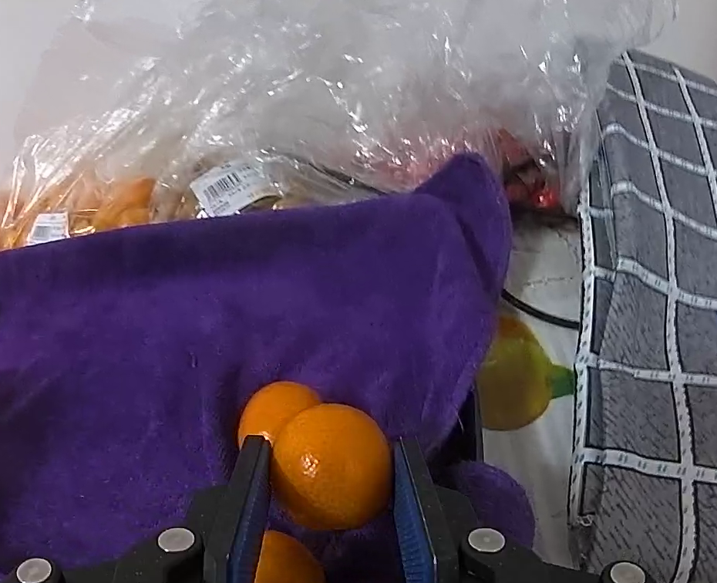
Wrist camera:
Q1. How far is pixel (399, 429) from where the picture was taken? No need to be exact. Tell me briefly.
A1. 16 cm from the camera.

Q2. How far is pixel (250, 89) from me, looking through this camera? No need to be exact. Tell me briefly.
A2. Close to 29 cm.

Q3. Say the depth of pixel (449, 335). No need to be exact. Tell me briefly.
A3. Pixel (449, 335) sits about 17 cm away.

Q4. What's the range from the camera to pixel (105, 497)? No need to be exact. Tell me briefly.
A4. 16 cm or so.

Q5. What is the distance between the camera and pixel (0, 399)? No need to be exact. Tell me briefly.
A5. The depth is 20 cm.

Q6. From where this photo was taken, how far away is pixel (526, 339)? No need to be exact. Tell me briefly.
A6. It's about 21 cm away.

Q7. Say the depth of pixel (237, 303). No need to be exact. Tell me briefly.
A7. It's 24 cm away.

